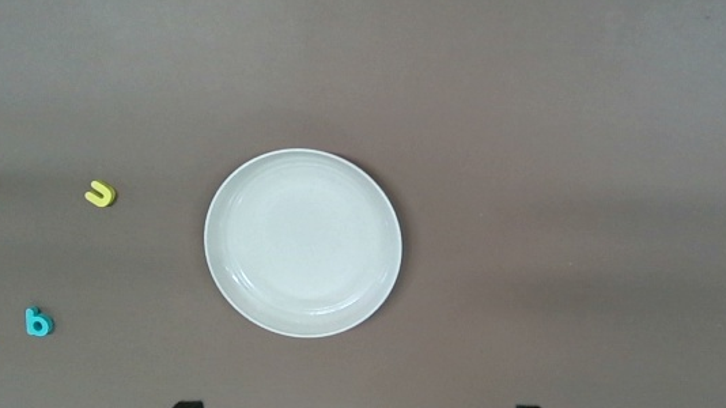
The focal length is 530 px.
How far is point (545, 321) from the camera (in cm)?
56.8
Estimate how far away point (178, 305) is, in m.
0.577
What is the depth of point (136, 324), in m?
0.585
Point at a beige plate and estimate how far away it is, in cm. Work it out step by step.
Location: (303, 242)
Edge pixels: (204, 243), (401, 243)
Span in the image = 401 - 204 = 197 px
Real span ~ 20.0 cm
Distance from the camera = focal length * real span / span in the image = 530 * 20.0 / 197 = 53.8 cm
